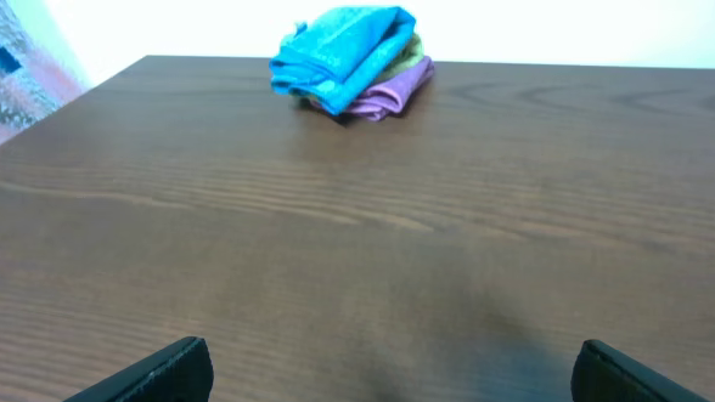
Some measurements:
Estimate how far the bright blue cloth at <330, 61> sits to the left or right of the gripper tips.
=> Left by 58 mm.
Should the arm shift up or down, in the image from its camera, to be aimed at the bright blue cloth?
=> Up.
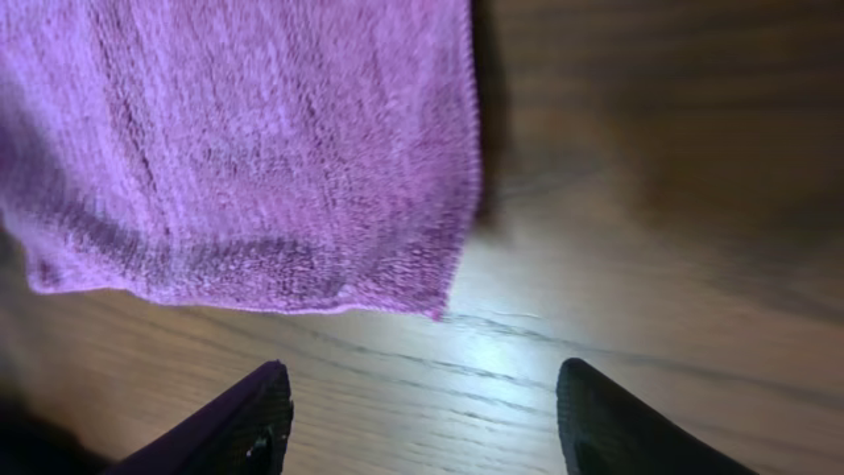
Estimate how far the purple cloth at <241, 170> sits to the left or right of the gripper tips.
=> Left by 75 mm.
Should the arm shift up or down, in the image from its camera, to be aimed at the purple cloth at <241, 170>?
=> Up.
